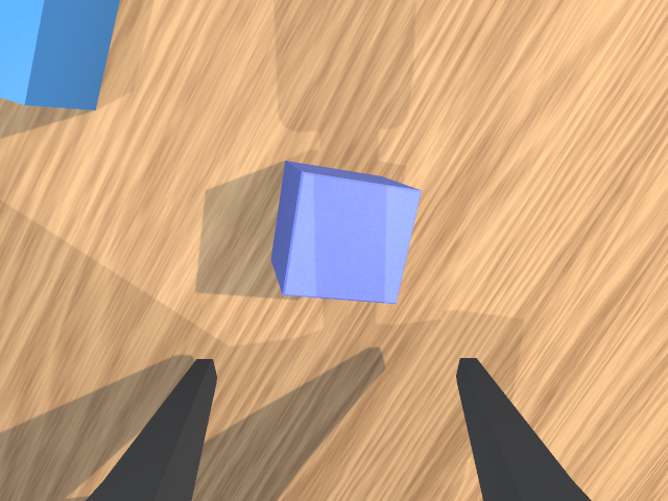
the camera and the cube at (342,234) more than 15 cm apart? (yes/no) No.
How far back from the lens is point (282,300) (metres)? 0.124
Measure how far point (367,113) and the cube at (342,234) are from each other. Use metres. 0.039
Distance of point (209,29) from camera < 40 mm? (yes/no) No.
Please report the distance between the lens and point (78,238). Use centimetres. 10.7
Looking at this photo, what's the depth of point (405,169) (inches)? 4.8
